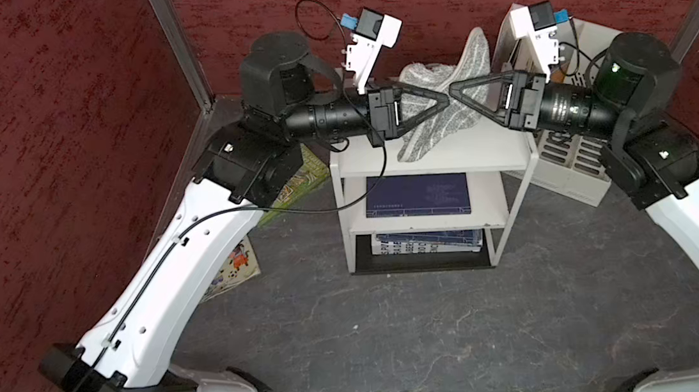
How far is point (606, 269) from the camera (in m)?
0.934
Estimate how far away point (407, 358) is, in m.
0.827
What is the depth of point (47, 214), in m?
0.720
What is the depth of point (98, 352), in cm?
38.8
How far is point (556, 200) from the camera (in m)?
1.042
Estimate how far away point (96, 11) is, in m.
0.837
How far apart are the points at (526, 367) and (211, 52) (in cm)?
99.5
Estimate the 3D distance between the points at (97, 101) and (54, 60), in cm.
11.9
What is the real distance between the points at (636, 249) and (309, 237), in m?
0.684
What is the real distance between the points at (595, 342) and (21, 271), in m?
0.943
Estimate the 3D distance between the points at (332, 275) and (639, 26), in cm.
90.4
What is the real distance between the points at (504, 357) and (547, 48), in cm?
57.6
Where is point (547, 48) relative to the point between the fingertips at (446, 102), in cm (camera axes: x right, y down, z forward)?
11.4, -6.1, -2.0
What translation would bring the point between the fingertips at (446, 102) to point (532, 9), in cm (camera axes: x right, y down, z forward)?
9.3, -10.1, -3.3
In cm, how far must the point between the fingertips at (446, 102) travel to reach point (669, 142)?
24.0
